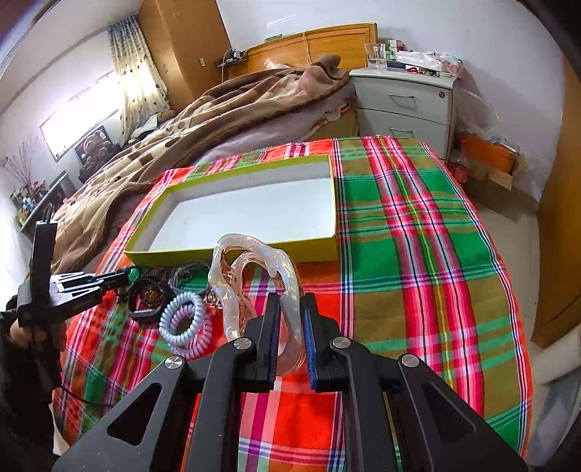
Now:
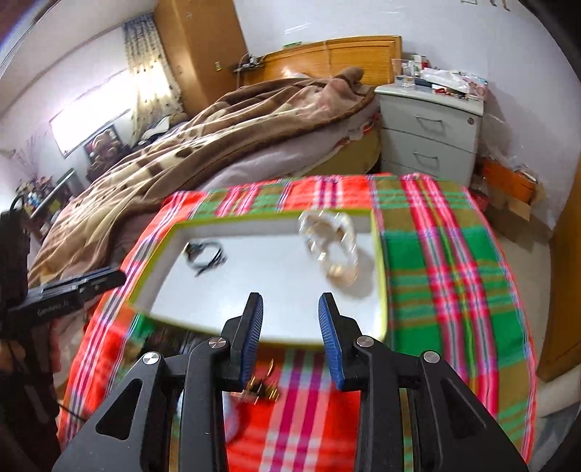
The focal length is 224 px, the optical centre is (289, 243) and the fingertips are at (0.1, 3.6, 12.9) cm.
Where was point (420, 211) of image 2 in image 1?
[377, 159]
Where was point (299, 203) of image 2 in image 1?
[272, 162]
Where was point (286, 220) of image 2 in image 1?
[259, 173]
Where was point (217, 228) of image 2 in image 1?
[203, 188]
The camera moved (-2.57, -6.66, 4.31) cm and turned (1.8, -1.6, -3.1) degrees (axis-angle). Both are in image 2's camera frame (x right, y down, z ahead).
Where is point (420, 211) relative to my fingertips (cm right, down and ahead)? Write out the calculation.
Match in image 1: (377, 159)
Lens distortion: too large to triangulate
Estimated depth ~ 25.9 cm
Right of the camera ~ 17.5 cm
Down from the camera ~ -4.3 cm
From the fingertips = (right, down, depth) - fingertips = (17.5, -4.3, 25.9) - (0.1, 3.6, 12.9) = (17.4, -7.9, 13.0) cm
Between the fingers? no
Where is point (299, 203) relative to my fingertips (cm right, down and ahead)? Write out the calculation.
Match in image 1: (272, 162)
Lens distortion: too large to triangulate
Estimated depth ~ 31.8 cm
Right of the camera = (x - centre x) * depth / focal length = (299 - 289) * 31.8 / 224 = 1.4 cm
Down from the camera = (y - centre y) * depth / focal length = (203 - 243) * 31.8 / 224 = -5.7 cm
From the fingertips = (right, down, depth) - fingertips = (1.4, -5.7, 31.8) - (0.1, 3.6, 12.9) = (1.3, -9.3, 18.9) cm
Between the fingers? no
